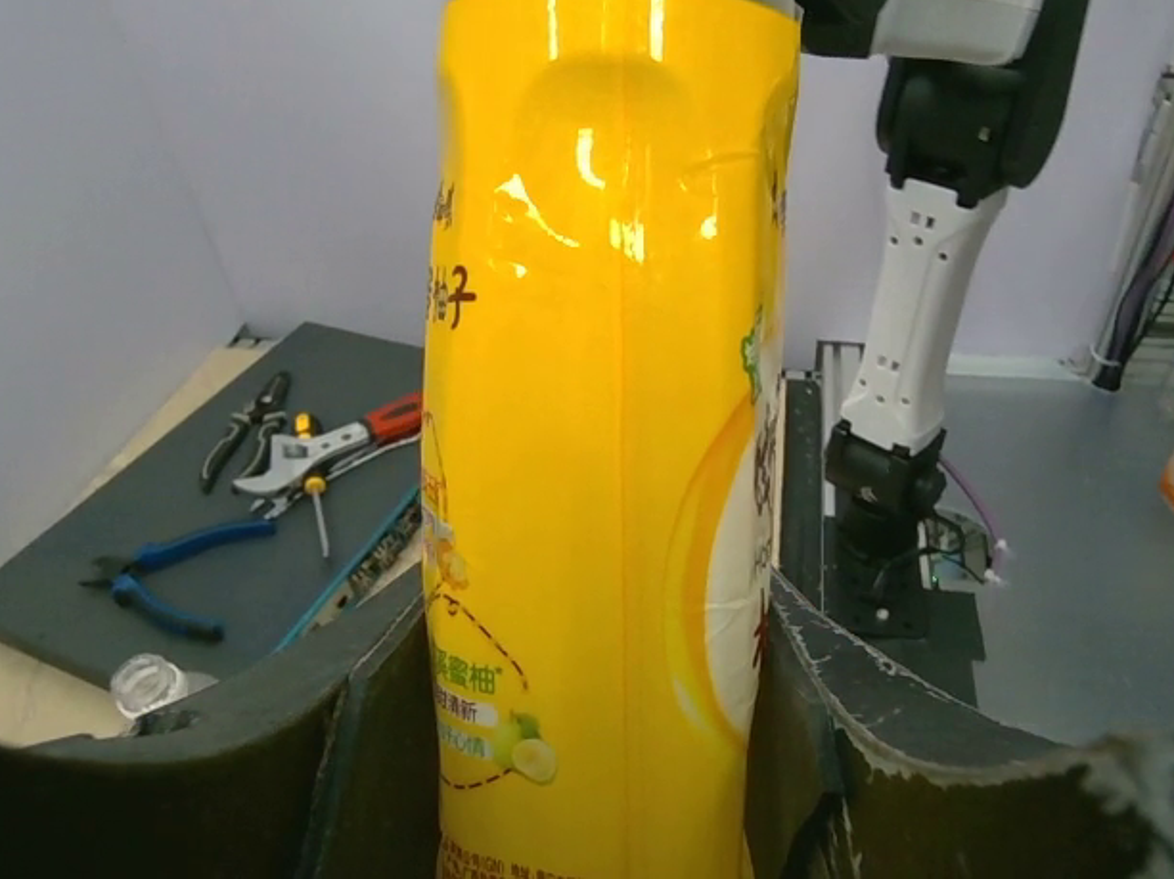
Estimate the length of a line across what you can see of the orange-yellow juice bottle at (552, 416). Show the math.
True size ≈ 4.4 cm
Opposite edges: (423, 410), (775, 427)
Size in the image = √((775 − 423)² + (427 − 410)²) = 352 px
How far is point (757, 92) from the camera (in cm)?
9.5
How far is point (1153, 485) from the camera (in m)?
0.766
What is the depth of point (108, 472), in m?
0.854
